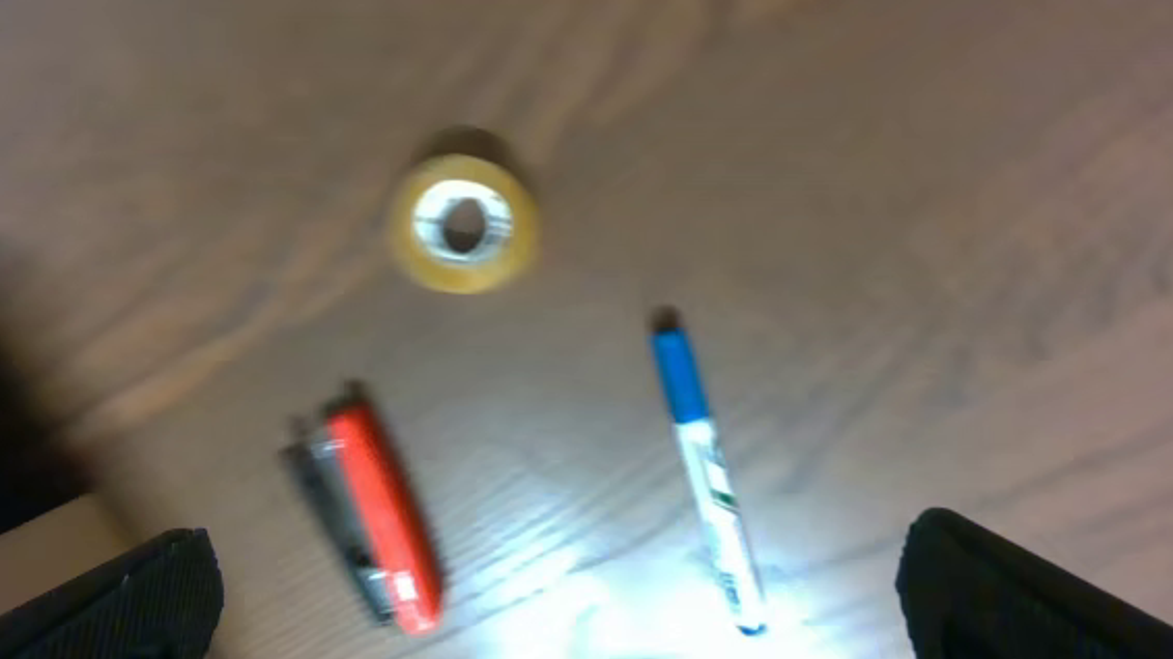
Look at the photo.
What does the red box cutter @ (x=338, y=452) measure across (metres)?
0.039 m
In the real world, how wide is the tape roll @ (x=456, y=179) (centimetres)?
5.8 cm
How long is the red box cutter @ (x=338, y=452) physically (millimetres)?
104 mm
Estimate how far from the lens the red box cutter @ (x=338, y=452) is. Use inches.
11.4 in
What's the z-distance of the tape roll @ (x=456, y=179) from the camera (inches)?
10.5 in
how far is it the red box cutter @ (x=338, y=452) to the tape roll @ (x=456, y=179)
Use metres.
0.127 m
